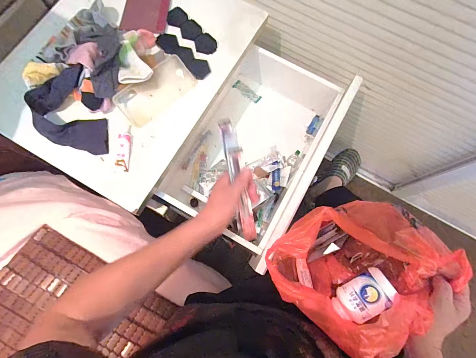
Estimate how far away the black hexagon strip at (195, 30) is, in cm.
59.9
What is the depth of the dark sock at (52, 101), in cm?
51.6
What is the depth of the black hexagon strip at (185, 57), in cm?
57.8
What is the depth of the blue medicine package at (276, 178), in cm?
69.1
